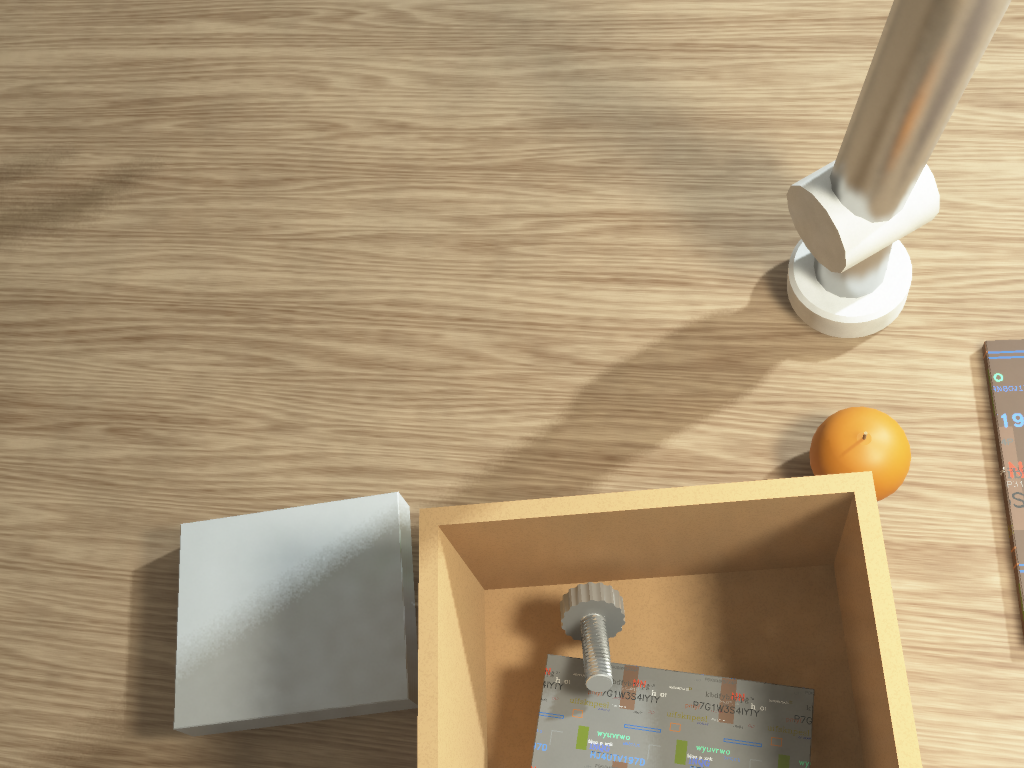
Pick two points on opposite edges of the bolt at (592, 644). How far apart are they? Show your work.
Actual size ≈ 7.9 cm
Endpoints: (592, 583), (592, 690)
Apparent size = 690 − 583 = 107 px
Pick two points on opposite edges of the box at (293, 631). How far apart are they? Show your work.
Actual size ≈ 17.0 cm
Endpoints: (278, 510), (305, 721)
Apparent size = √((305 − 278)² + (721 − 510)²) = 213 px
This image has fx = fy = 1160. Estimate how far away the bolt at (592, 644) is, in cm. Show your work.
Depth = focal length × actual size / apparent size = 1160 × 7.9 / 107 = 85.6 cm
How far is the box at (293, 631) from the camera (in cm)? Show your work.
Depth = focal length × actual size / apparent size = 1160 × 17.0 / 213 = 92.6 cm
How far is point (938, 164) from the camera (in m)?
1.033
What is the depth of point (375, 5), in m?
1.227
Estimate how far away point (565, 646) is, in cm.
90.5
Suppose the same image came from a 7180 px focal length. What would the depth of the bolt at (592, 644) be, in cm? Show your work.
Depth = focal length × actual size / apparent size = 7180 × 7.9 / 107 = 530.1 cm
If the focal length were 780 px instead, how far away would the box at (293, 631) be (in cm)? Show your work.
Depth = focal length × actual size / apparent size = 780 × 17.0 / 213 = 62.3 cm
